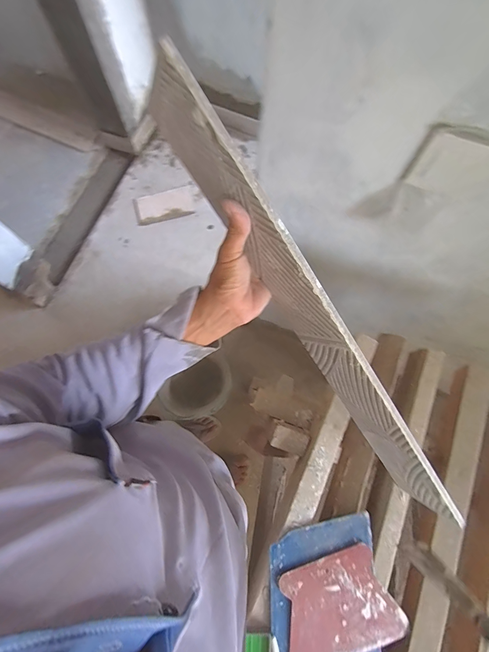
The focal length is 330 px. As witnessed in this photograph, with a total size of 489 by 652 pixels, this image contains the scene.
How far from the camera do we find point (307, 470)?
0.508 m

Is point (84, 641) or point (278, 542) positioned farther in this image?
point (278, 542)

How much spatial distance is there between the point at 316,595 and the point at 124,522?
0.394 meters

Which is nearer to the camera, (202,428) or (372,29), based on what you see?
(372,29)

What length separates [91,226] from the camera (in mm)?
1546

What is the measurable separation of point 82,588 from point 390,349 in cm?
53.7

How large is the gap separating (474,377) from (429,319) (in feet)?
0.802

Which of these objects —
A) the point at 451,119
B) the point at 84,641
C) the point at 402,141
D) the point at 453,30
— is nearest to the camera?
the point at 84,641

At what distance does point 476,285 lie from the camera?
61.4 cm

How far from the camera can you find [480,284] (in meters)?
0.608

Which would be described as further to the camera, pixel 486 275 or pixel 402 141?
pixel 486 275

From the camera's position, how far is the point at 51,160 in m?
1.561

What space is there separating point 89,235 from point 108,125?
0.495 metres

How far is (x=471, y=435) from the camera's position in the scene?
1.708ft

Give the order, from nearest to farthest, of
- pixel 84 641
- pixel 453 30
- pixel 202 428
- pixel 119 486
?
1. pixel 84 641
2. pixel 119 486
3. pixel 453 30
4. pixel 202 428

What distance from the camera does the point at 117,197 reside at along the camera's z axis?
1.518 m

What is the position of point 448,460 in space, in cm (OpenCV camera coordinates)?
(31.4, 20.7, 51.5)

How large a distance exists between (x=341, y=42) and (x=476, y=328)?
2.116 feet

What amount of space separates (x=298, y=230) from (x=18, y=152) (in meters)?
1.598

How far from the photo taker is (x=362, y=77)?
36.7 cm

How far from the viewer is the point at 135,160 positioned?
160.2cm

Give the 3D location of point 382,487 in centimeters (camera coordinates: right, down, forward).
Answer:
(21.6, 25.2, 52.3)

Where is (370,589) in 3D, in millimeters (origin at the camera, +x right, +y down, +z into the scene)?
(176, 367, 466)
